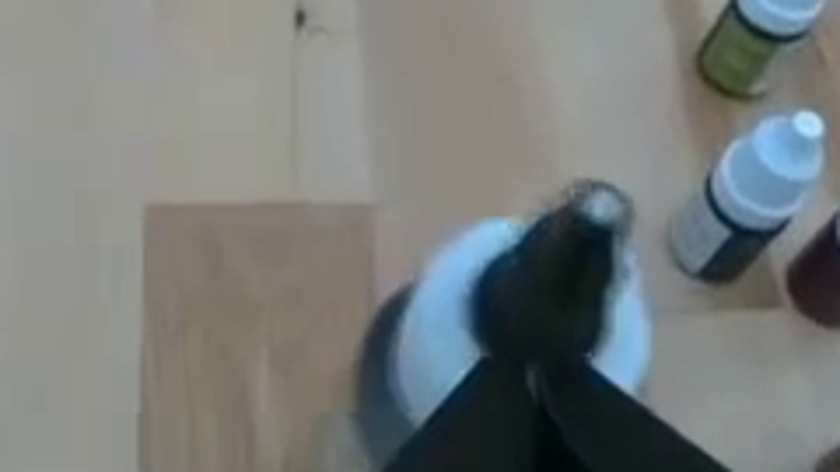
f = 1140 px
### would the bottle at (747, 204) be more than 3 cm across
no

